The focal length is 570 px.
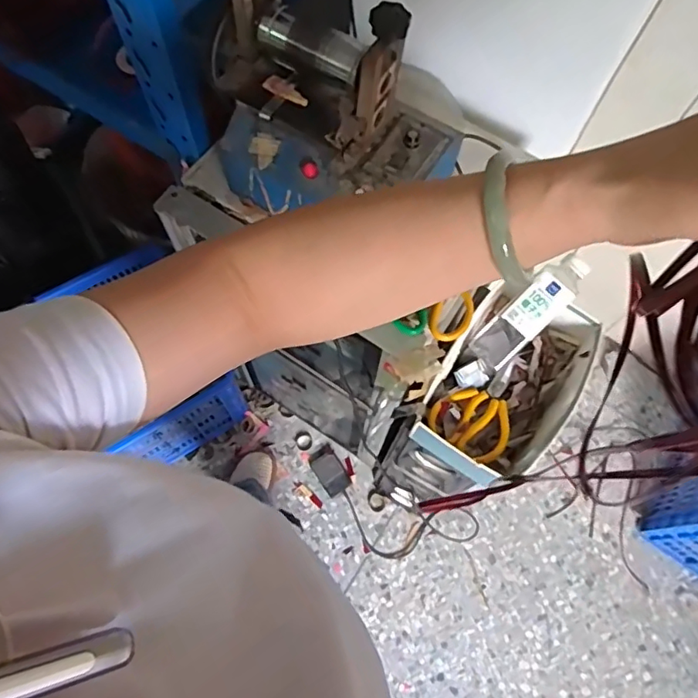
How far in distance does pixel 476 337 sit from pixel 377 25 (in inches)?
19.43

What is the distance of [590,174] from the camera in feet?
0.82

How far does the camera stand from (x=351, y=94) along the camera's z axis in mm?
607

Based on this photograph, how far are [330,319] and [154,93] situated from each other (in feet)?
1.89

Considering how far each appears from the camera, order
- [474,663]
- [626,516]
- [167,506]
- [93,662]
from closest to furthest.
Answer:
1. [93,662]
2. [167,506]
3. [474,663]
4. [626,516]

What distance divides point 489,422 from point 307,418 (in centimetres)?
72.1

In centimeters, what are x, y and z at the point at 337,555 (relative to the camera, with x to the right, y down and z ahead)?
(-3.0, 51.1, 140.2)

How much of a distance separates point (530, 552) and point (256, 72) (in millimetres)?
1270

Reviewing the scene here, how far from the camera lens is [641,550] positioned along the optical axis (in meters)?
1.43

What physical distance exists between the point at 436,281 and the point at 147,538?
0.627 feet

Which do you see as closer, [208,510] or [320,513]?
[208,510]

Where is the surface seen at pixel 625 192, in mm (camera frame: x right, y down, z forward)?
(115, -65, 236)

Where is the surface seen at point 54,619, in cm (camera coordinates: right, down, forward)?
(-11.2, 10.3, 21.5)

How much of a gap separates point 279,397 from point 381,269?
1.21 meters

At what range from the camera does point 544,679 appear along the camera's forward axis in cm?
132.2

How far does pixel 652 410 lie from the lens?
1554 millimetres

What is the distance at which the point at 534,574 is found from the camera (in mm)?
1403

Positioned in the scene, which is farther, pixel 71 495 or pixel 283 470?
pixel 283 470

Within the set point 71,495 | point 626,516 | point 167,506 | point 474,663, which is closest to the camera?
point 71,495

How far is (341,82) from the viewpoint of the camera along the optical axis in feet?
1.99

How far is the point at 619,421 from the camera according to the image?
1.55 metres

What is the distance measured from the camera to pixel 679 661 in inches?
53.50

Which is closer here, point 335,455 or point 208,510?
point 208,510
